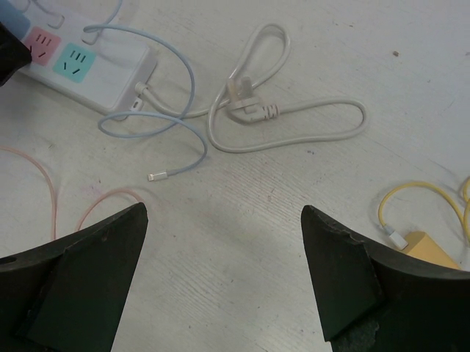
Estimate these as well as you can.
Operator: To move the white power strip @ (100, 73) onto the spot of the yellow plug @ (421, 247) by the shortest path, which way does it go in the image, right or left?
Robot: right
Operator: If a plate must go to the left of both the white power strip @ (100, 73) and the yellow plug @ (421, 247) in the image, which one must it go beside, the yellow plug @ (421, 247) or the white power strip @ (100, 73)?
Robot: the white power strip
